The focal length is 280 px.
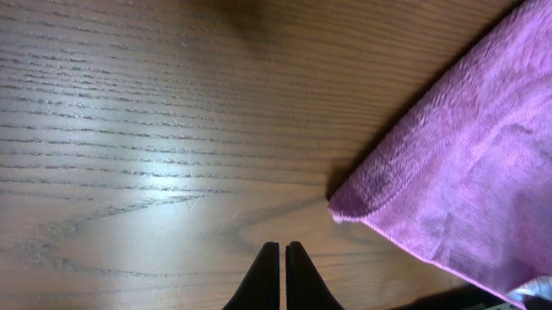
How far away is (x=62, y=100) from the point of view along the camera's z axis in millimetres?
125

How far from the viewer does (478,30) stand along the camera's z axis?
7.00 inches

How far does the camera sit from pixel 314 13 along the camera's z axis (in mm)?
140

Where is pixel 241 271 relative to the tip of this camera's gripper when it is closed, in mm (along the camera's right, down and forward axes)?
(-29, 59, 129)

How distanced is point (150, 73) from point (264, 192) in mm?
100

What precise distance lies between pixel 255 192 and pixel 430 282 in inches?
11.94

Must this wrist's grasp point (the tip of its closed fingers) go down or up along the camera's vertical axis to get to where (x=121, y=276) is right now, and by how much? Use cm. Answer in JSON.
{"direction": "down", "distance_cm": 4.8}

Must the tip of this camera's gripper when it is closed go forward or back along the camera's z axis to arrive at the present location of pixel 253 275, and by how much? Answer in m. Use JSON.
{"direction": "back", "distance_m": 0.025}

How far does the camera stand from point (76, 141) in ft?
0.444

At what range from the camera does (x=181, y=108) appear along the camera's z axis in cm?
14.4

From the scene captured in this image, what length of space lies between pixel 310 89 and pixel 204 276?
160 mm

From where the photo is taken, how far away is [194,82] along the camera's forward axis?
139 mm

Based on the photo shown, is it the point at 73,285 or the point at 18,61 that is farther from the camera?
the point at 73,285

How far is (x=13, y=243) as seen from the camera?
0.151 metres

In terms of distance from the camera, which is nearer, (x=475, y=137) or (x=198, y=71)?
(x=198, y=71)

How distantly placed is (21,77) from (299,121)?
0.434 feet

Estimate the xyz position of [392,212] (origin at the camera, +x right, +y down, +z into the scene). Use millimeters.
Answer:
(88, 44, 216)

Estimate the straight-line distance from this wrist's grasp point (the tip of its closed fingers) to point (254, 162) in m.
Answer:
0.086

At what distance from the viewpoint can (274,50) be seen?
0.471 feet

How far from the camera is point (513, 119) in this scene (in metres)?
0.224

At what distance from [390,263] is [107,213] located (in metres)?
0.268

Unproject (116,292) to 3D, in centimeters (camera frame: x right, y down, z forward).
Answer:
(-11.3, 9.5, 19.3)

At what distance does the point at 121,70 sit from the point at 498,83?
23.9 centimetres

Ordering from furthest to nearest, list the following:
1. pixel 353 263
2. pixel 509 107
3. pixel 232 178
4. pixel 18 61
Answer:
pixel 353 263 > pixel 509 107 > pixel 232 178 > pixel 18 61

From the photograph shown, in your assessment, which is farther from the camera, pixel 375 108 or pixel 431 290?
pixel 431 290

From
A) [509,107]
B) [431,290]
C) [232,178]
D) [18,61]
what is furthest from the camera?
[431,290]

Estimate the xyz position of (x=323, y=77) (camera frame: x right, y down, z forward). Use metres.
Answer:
(0.026, -0.045, 0.160)
